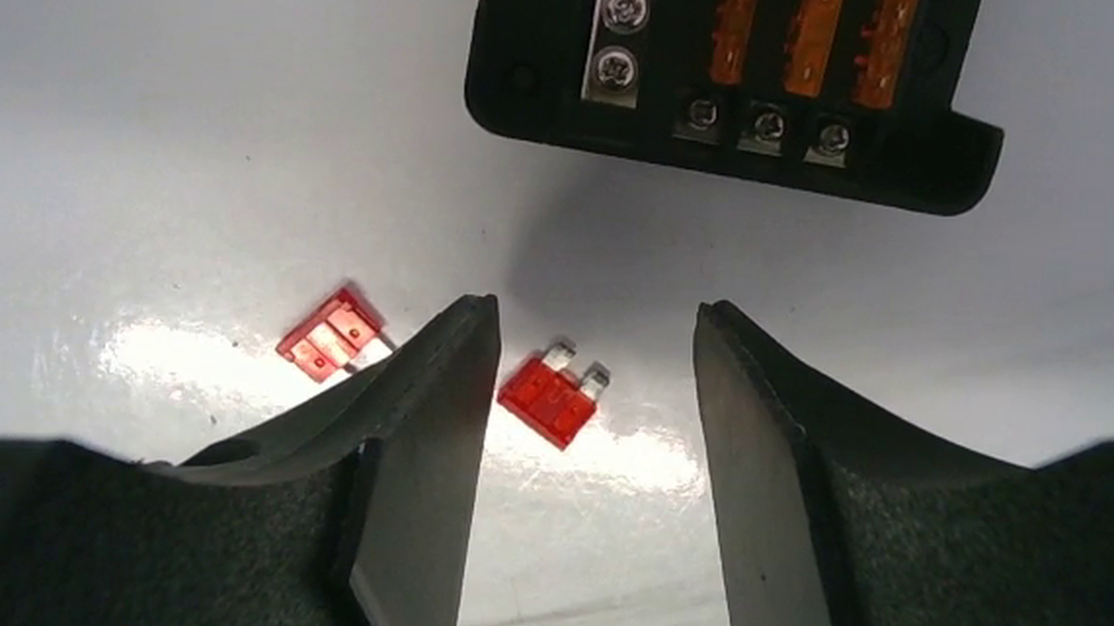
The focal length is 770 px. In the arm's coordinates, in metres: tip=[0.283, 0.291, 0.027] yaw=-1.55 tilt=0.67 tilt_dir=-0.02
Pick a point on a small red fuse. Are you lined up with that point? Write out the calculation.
Small red fuse: pixel (342, 326)
Spot straight below the gripper: (582, 293)
Offset right in the picture ≈ -0.050 m
Offset up in the picture ≈ -0.005 m
Picture right, in the arm's axes = (cos(yaw), sin(yaw)) = (cos(-1.55), sin(-1.55)) = (0.021, -1.000)
Picture up, in the arm's axes = (-sin(yaw), cos(yaw)) = (1.000, 0.021)
Move = offset right × picture right + offset up × picture up = -0.050 × (0.021, -1.000) + (-0.005) × (1.000, 0.021) = (-0.006, 0.050) m
Target = tip + move = (0.283, 0.291) + (-0.006, 0.050) = (0.277, 0.341) m
Length of the move = √((-0.006)² + 0.050²) = 0.050 m
Lined up (within 0.02 m)? 0.050 ≥ 0.02, so no
